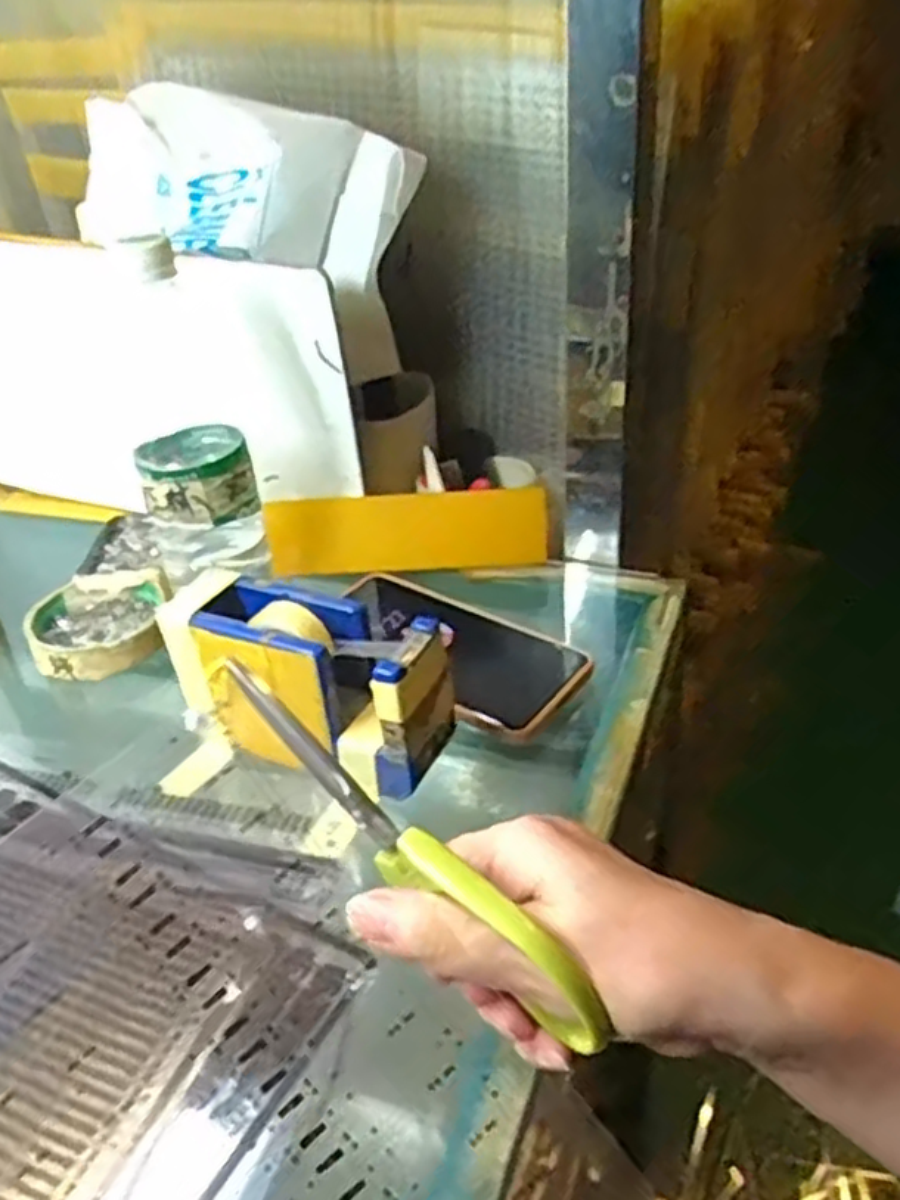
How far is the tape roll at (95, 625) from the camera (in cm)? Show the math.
Edge pixels: (23, 631), (160, 631)
Real span: about 8.4 cm
Span in the image = 160 - 23 = 137 px
Focal length: about 920 px
Depth = focal length * real span / span in the image = 920 * 8.4 / 137 = 56.4 cm
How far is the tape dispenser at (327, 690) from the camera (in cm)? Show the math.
Edge pixels: (176, 679), (452, 679)
Real span: about 13.4 cm
Span in the image = 452 - 176 = 276 px
Depth = focal length * real span / span in the image = 920 * 13.4 / 276 = 44.7 cm
